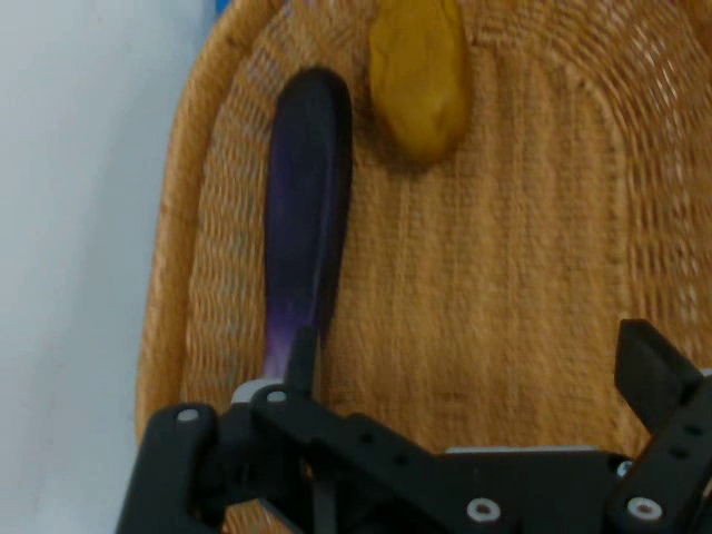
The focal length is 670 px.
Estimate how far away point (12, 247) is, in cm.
36.9
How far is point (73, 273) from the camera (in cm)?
39.3
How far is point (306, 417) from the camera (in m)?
0.126
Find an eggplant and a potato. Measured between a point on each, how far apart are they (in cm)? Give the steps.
Eggplant: pixel (306, 213), depth ~ 33.6 cm
Potato: pixel (422, 78), depth ~ 32.1 cm
Difference across the image ~ 8.4 cm
Depth difference = 33.6 - 32.1 = 1.5 cm
Total distance = sqrt(difference across the image**2 + depth difference**2) = sqrt(8.4**2 + 1.5**2) = 8.5 cm
